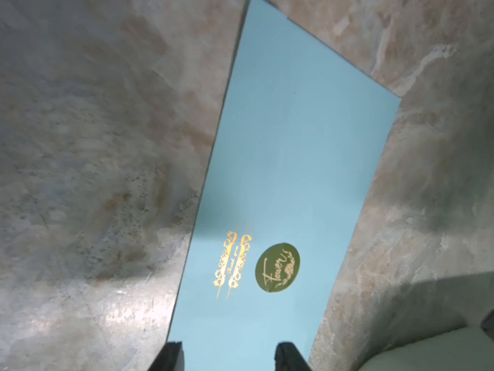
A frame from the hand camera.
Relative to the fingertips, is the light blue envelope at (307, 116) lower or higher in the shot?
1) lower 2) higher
2)

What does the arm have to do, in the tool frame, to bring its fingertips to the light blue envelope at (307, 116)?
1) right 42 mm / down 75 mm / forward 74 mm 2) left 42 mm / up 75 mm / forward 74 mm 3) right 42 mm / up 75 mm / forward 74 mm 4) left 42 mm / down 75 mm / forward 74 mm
3)

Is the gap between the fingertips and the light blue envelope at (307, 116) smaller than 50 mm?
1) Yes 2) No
2)

